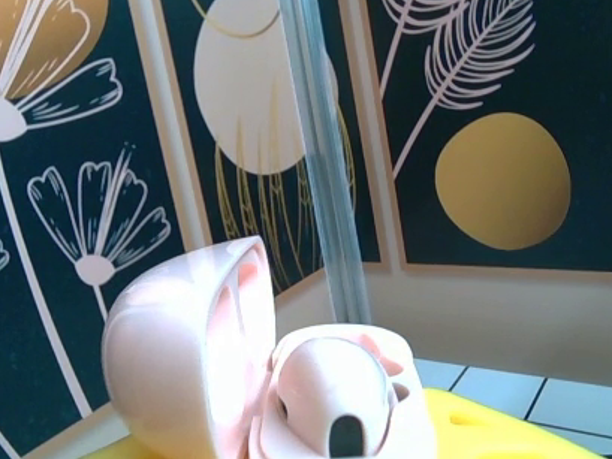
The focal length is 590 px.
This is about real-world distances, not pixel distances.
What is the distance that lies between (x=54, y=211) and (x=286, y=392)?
547mm

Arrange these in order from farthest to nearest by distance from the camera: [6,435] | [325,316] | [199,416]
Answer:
[325,316] > [6,435] > [199,416]

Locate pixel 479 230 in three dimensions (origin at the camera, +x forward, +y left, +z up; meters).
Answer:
(0.782, -0.233, -0.002)

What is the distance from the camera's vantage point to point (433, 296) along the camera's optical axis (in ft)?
2.803

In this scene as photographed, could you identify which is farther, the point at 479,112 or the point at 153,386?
the point at 479,112

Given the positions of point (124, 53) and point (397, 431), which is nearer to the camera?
point (397, 431)

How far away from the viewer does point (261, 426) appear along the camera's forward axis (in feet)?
0.227

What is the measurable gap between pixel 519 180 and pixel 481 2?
223 millimetres

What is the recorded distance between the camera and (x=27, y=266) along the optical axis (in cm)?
54.5

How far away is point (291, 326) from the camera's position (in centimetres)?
84.8

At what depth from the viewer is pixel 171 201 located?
67.3cm

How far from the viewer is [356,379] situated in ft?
0.224

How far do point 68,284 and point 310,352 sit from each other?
1.822 feet

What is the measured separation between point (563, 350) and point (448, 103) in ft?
1.162

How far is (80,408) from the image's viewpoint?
58.8cm

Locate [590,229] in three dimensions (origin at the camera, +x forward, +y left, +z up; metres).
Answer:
(0.697, -0.344, 0.000)

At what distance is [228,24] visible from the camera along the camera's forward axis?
739 millimetres

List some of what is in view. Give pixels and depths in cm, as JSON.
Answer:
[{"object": "pinkish charging case", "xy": [308, 426], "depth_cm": 6.6}]
